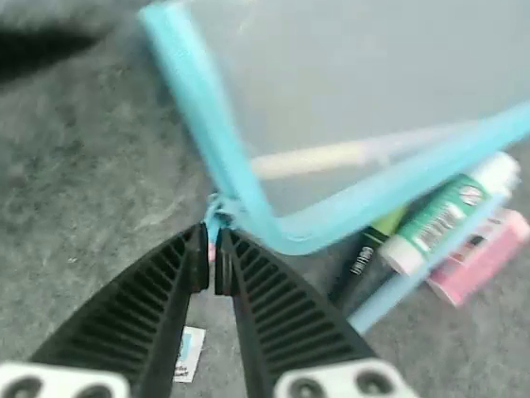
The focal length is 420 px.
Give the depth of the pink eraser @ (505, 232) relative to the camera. About 22.7 cm
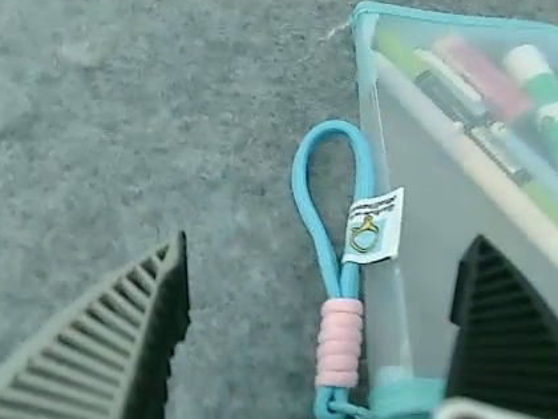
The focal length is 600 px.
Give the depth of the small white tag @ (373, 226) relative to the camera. About 23.7 cm
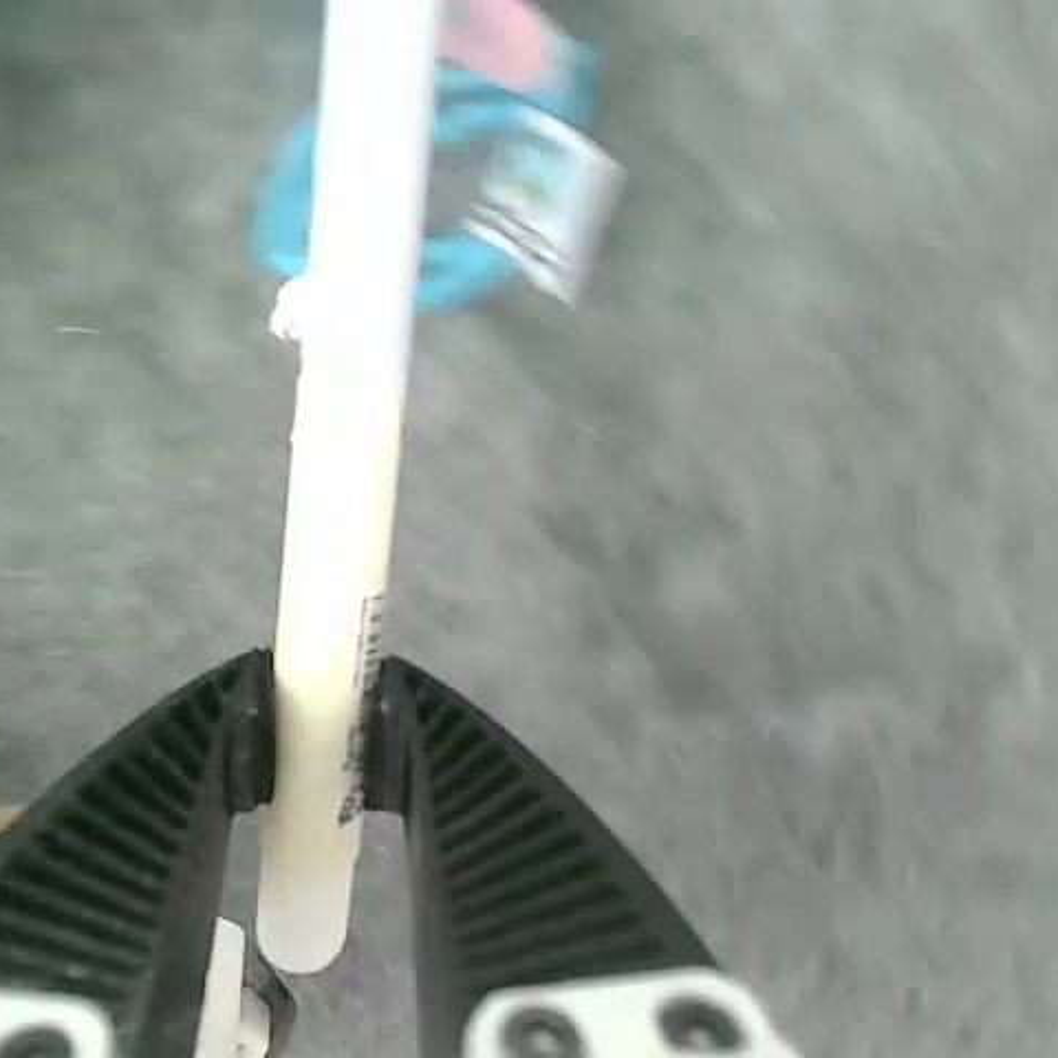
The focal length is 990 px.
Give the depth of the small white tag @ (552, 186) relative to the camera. About 22.6 cm
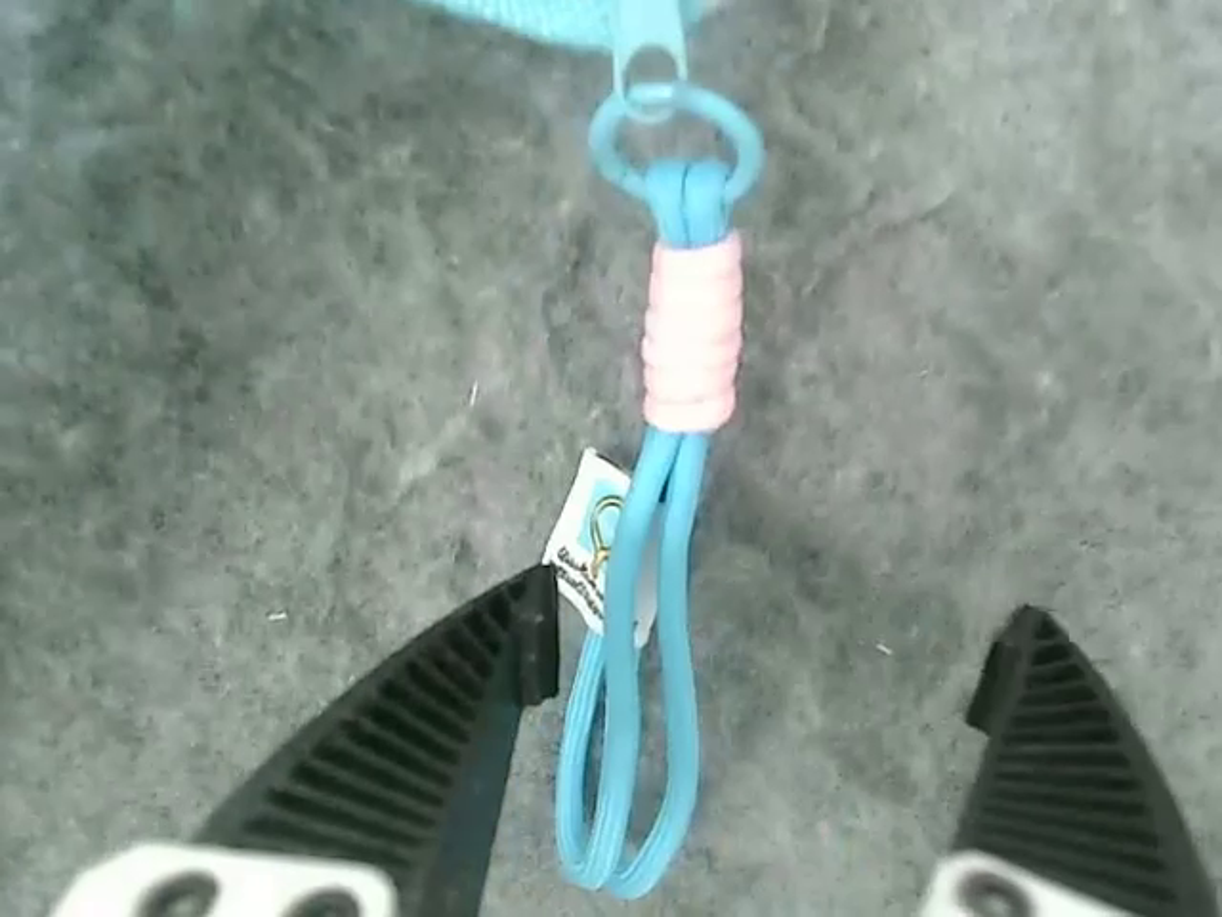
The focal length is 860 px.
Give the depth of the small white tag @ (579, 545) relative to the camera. About 17.1 cm
